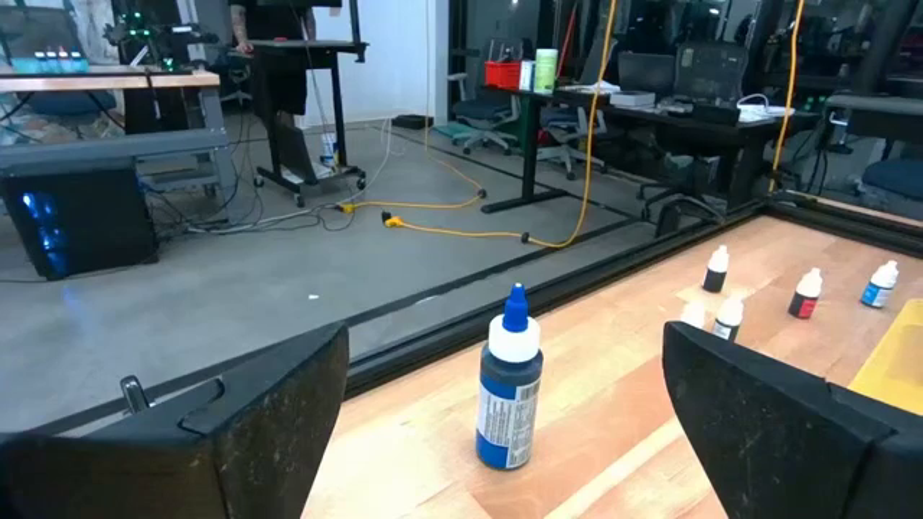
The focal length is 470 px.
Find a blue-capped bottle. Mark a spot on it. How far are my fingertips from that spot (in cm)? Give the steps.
Where the fingertips would meet: at (508, 346), depth ≈ 11.0 cm
Blue-capped bottle: at (511, 355), depth ≈ 24.4 cm
Forward = object depth - fingertip depth = 24.4 - 11.0 = 13.4 cm
Right of the fingertips ≈ 1.4 cm
Down from the fingertips ≈ 2.8 cm
Straight-line distance = sqrt(forward^2 + right^2 + down^2) = sqrt(13.4^2 + 1.4^2 + 2.8^2) = 13.8 cm
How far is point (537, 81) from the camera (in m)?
2.46
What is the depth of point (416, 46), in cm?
448.7
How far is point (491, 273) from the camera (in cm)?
219.6
